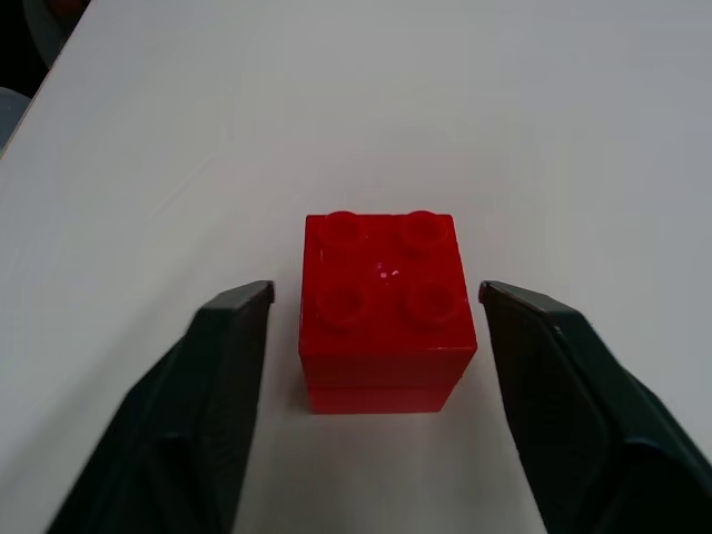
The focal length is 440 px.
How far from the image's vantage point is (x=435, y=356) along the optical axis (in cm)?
8.0

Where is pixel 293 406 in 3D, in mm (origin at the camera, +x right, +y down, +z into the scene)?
(-14, 34, 103)

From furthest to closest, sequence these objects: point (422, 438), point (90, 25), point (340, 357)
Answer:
point (90, 25), point (422, 438), point (340, 357)

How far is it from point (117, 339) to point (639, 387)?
11.4 centimetres

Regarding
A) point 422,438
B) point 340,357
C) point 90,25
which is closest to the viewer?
point 340,357

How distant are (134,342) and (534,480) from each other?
97 mm

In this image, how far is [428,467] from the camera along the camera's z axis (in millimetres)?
95

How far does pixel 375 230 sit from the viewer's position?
0.303 ft

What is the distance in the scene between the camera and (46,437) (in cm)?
10.0

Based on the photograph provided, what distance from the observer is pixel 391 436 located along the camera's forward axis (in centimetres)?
10.0

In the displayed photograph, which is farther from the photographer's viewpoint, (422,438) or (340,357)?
(422,438)

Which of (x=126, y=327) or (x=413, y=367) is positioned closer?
(x=413, y=367)

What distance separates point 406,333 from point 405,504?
0.04 meters

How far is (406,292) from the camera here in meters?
0.08

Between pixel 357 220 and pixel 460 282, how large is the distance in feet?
0.08

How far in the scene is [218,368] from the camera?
66 mm

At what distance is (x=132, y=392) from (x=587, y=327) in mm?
70

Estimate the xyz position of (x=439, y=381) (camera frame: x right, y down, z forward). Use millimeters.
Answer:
(18, 24, 89)

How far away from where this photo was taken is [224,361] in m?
0.07

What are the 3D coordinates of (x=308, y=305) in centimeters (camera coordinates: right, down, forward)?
(-0.8, 0.8, 8.3)

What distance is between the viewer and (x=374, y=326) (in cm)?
8.1
